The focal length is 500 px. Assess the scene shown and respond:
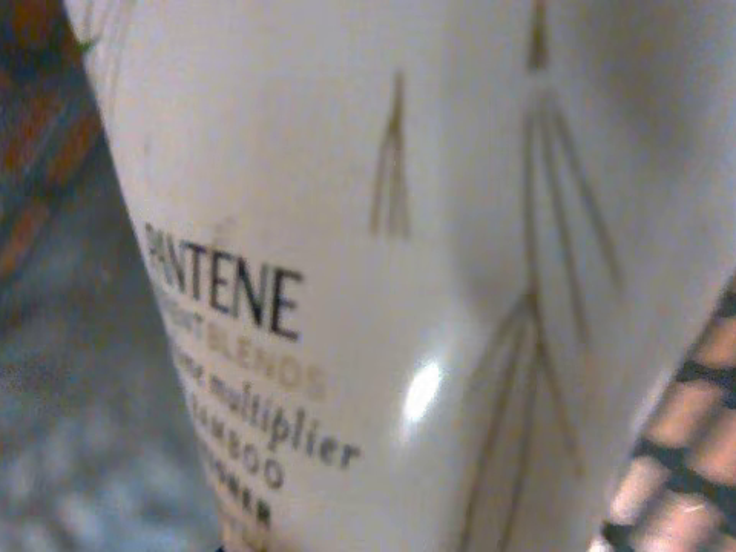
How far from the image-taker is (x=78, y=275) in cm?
20.2

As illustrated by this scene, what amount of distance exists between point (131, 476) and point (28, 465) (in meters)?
0.041

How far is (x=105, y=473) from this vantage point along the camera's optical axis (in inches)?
8.58

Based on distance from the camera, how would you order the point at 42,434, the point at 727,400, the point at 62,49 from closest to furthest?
the point at 62,49
the point at 727,400
the point at 42,434

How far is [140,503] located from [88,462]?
0.029 m

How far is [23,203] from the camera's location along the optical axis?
0.550 ft

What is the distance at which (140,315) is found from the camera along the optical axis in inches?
8.22

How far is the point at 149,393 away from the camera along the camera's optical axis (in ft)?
0.705

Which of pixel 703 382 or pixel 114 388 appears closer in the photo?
pixel 703 382

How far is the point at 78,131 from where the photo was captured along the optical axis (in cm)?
17.1

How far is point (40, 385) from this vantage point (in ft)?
0.684

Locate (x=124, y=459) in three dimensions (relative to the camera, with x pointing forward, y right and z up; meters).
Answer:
(0.218, -0.104, -0.079)

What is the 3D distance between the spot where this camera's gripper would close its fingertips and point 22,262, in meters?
0.163

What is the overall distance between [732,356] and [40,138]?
24.3cm

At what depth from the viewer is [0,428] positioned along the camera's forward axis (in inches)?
8.23

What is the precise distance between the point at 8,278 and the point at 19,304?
0.015 metres

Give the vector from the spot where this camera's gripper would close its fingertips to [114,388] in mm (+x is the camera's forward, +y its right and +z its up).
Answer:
(118, -110, -13)

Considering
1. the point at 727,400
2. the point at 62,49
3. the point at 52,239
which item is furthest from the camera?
the point at 52,239

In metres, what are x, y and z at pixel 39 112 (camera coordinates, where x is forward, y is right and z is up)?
(0.151, -0.097, 0.048)

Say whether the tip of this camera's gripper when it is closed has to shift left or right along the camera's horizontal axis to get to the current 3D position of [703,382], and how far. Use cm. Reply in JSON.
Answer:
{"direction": "right", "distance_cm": 11.9}

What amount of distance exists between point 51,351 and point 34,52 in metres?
0.120

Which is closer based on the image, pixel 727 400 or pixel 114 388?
pixel 727 400

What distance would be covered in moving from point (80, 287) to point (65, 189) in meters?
0.041

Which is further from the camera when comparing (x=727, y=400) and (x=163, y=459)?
(x=163, y=459)

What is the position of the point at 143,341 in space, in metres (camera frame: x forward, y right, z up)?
(0.211, -0.093, -0.027)

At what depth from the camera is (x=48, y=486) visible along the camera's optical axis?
0.708 ft

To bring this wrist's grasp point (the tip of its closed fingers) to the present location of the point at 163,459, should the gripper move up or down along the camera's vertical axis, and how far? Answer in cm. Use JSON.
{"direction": "down", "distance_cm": 4.6}
